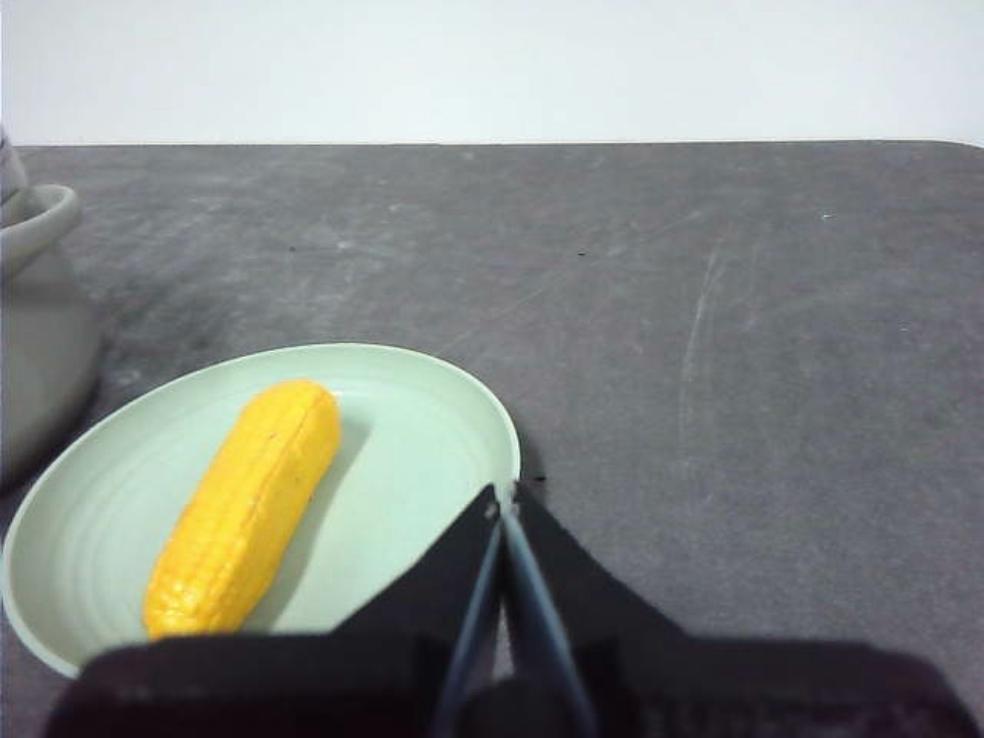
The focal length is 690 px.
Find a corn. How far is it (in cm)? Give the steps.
Pixel: (254, 500)
Edge pixels: (195, 490), (290, 540)
Size in pixels = sqrt((290 - 195)**2 + (540 - 490)**2) = 107 px
Physical size ~ 4.0 cm
Depth = focal length * physical size / size in pixels = 690 * 4.0 / 107 = 25.8 cm
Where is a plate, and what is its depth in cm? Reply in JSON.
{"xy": [445, 445], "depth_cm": 32.8}
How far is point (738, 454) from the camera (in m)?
0.322
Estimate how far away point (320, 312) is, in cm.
46.2
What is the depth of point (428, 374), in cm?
35.4
